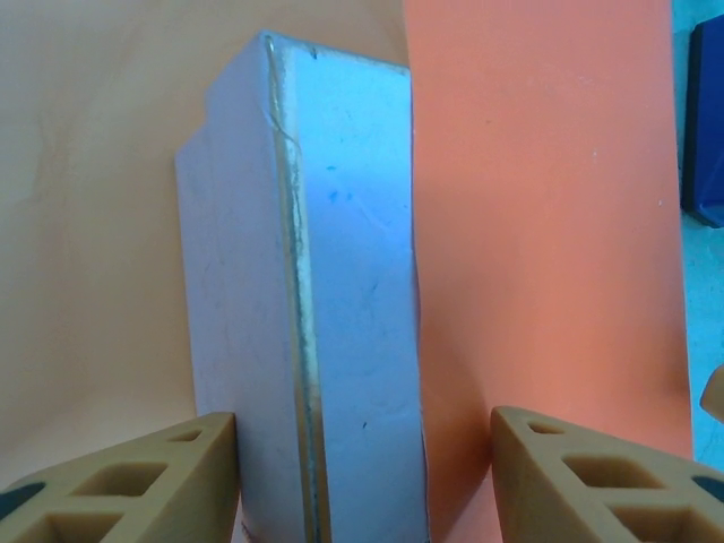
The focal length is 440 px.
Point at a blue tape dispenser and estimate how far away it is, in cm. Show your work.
Pixel: (704, 125)
Opposite edges: (702, 23), (702, 223)
Apparent size = 223 − 23 = 200 px
True size ≈ 15.4 cm
Distance = focal length × true size ÷ apparent size = 440 × 15.4 ÷ 200 = 33.9 cm
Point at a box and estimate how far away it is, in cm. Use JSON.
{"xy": [339, 294], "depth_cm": 7.0}
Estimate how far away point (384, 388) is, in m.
0.075
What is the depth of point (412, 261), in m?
0.079
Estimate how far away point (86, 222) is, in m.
0.109
